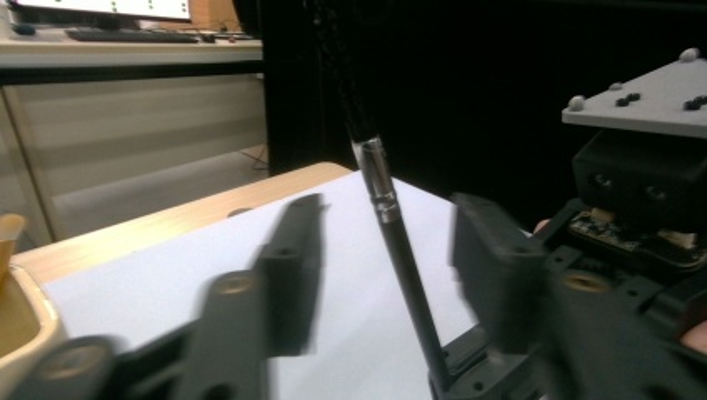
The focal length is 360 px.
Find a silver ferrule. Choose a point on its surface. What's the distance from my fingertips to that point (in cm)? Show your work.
Where the fingertips would meet: at (387, 220), depth ≈ 11.2 cm
Silver ferrule: at (369, 152), depth ≈ 7.9 cm
Ahead = object depth - fingertip depth = 7.9 - 11.2 = -3.3 cm
Right of the fingertips ≈ -0.7 cm
Down from the fingertips ≈ -1.7 cm
Distance = √(ahead² + right² + down²) = √((-3.3)² + (-0.7)² + (-1.7)²) = 3.8 cm
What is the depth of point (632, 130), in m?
0.141
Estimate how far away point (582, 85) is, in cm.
91.6
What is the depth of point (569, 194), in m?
0.992
